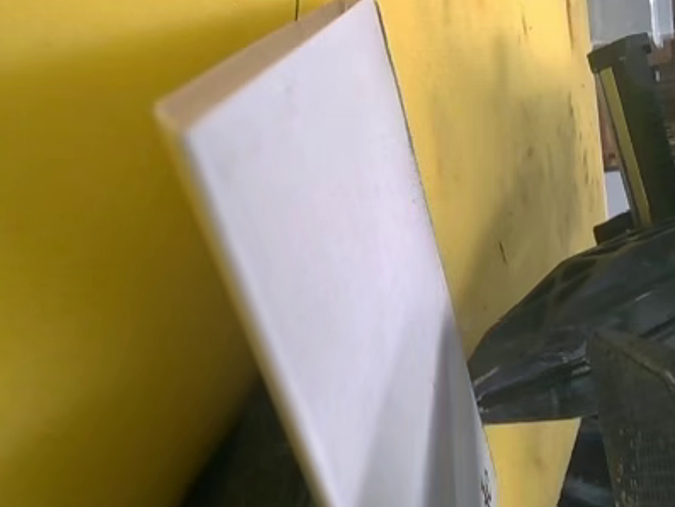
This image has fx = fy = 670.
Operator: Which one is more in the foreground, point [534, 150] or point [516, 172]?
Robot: Point [516, 172].
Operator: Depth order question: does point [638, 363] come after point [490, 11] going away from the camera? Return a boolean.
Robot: False
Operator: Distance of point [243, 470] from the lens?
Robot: 6.6 cm.
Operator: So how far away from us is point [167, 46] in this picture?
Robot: 7.0 cm.
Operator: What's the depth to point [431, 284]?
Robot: 9.7 cm.
